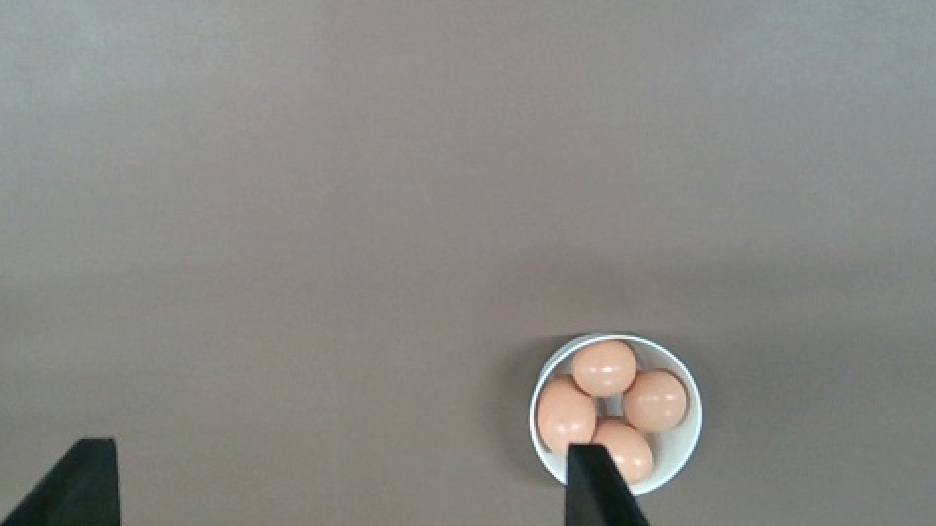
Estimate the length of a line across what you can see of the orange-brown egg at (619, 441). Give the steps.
Real size ≈ 4.6 cm
Endpoints: (602, 420), (648, 476)
Size in pixels = sqrt((648 - 602)^2 + (476 - 420)^2) = 72 px
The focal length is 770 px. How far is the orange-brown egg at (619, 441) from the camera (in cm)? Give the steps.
Depth = focal length * real size / size in pixels = 770 * 4.6 / 72 = 49.2 cm
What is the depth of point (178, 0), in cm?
54.5
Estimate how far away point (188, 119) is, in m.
0.554
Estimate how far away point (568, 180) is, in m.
0.550
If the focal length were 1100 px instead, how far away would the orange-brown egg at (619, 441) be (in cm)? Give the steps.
Depth = focal length * real size / size in pixels = 1100 * 4.6 / 72 = 70.3 cm
